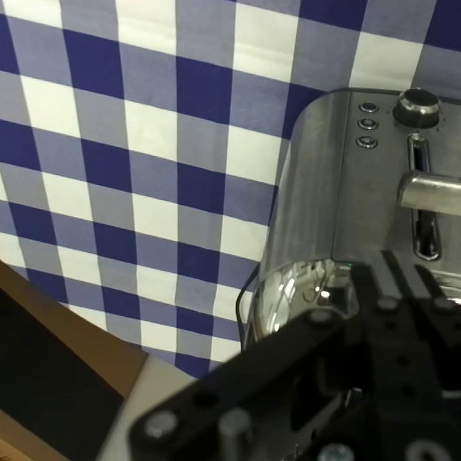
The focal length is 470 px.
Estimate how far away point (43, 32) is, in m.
0.329
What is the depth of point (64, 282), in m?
0.495
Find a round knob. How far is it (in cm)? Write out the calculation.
Position in the image: (416, 111)
Edges: (396, 101), (439, 115)
Apparent size = √((439 - 396)² + (115 - 101)²) = 45 px
Actual size ≈ 2.5 cm
Distance = focal length × actual size / apparent size = 470 × 2.5 / 45 = 26.1 cm
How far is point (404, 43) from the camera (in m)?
0.296
